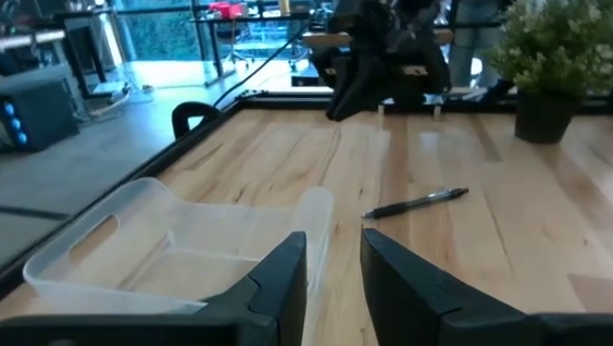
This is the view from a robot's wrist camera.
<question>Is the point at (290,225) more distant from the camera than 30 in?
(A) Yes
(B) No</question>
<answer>B</answer>
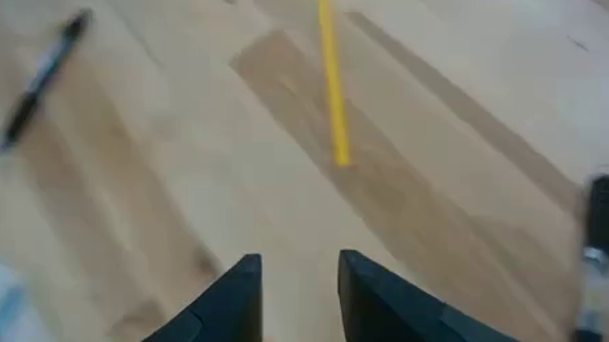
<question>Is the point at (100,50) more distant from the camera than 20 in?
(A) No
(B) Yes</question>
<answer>A</answer>
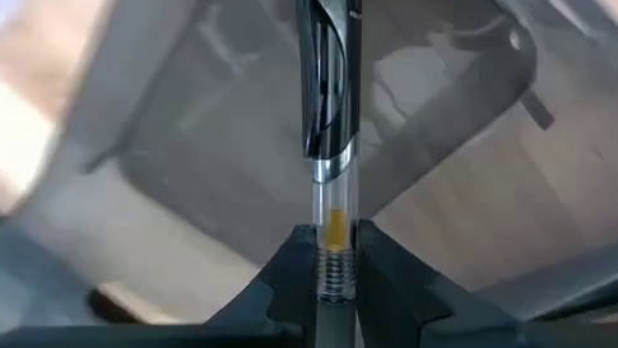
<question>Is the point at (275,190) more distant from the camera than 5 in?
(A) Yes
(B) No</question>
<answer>A</answer>
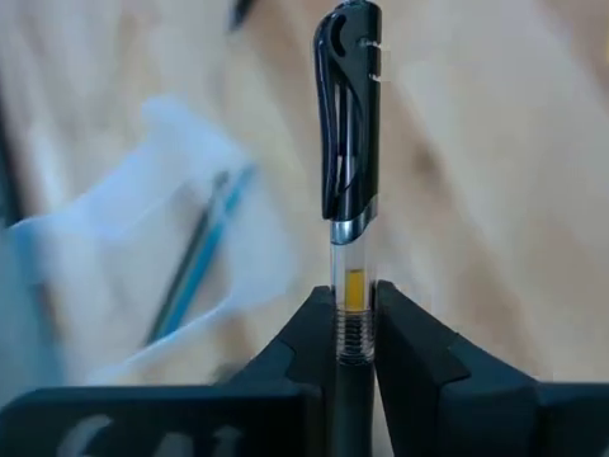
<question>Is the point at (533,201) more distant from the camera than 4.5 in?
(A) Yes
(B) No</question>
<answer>A</answer>
